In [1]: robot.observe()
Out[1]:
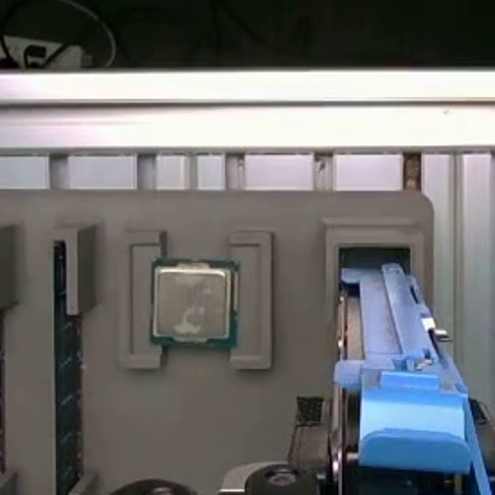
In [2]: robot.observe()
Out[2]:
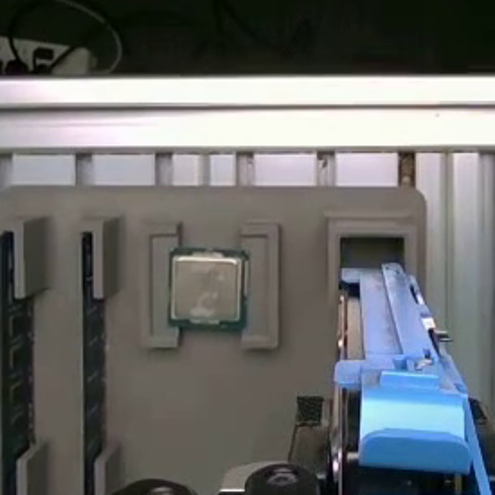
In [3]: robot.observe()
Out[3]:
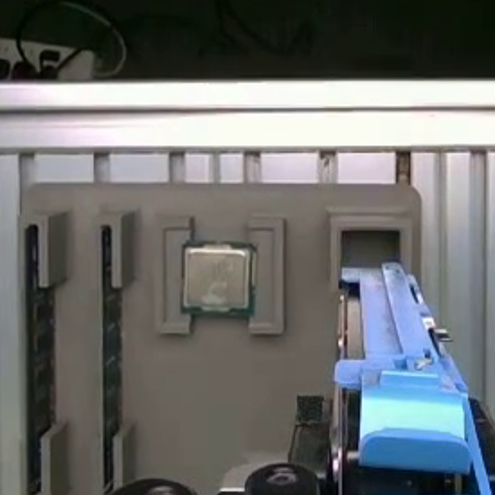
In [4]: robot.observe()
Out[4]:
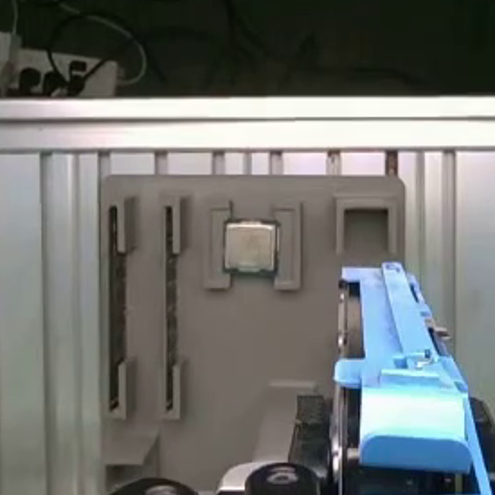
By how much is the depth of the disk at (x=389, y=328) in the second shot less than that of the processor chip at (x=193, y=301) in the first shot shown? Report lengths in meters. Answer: 0.116m.
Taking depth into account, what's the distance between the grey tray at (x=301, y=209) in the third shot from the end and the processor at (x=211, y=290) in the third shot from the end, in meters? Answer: Approx. 0.057m.
